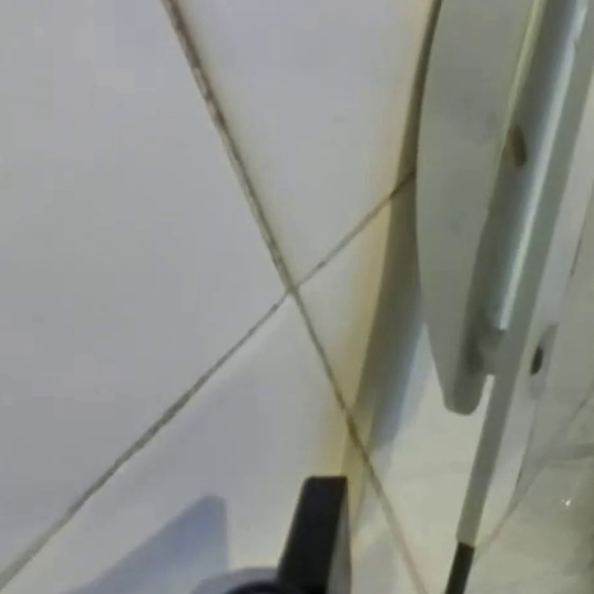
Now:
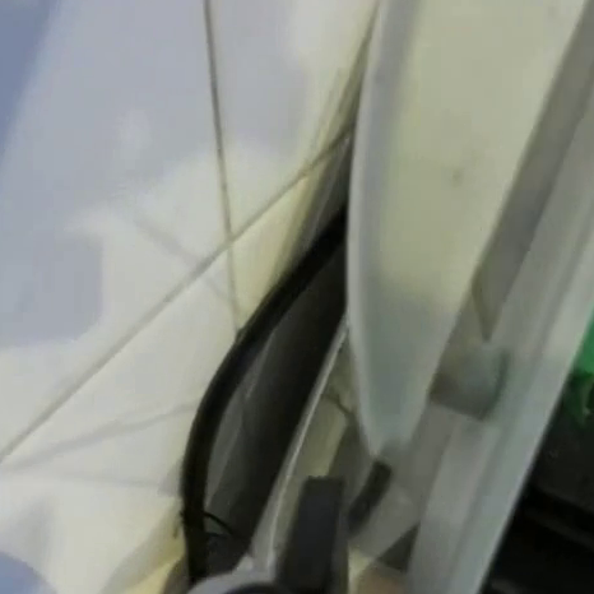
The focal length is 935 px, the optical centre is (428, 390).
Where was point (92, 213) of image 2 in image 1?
hidden
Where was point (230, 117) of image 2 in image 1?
out of view
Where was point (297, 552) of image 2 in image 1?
on the gripper
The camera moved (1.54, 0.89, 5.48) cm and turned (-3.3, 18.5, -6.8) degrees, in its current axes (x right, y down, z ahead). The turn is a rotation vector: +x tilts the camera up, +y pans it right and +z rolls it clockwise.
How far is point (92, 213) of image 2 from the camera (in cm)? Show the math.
Same point in image 1: hidden, so can't triangulate
Estimated depth ≈ 19.2 cm
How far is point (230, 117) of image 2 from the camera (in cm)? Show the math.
Same point in image 1: out of view, so can't triangulate
Estimated depth ≈ 22.6 cm
